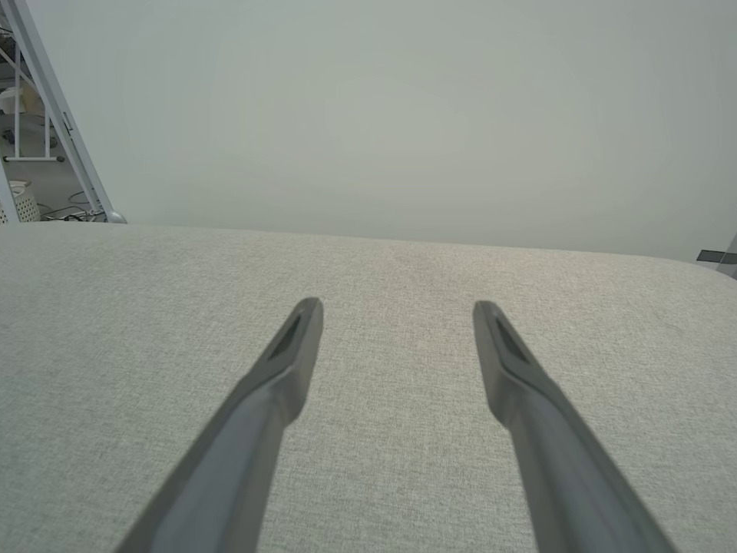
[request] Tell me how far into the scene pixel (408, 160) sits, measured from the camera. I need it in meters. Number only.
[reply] 0.604
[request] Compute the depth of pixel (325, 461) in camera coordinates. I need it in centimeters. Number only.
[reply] 22.6
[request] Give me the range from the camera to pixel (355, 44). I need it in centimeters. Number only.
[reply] 52.5
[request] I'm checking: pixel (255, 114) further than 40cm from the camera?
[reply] yep
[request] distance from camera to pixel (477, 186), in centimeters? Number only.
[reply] 59.8
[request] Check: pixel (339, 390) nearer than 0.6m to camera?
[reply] yep
